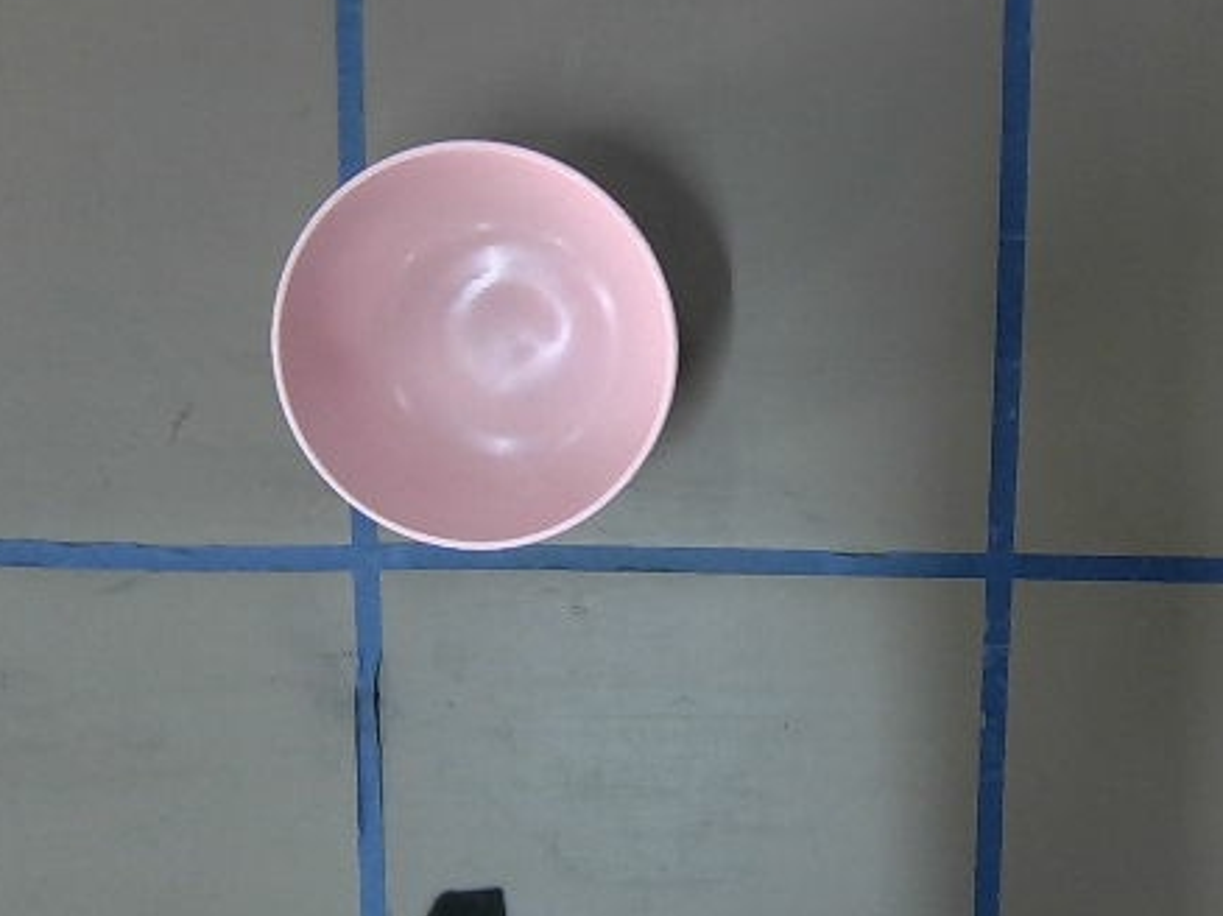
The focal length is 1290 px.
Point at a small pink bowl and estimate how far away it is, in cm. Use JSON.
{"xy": [470, 336], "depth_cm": 47.2}
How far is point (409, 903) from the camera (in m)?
0.51
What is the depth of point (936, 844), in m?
0.50
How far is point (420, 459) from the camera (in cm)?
46.0
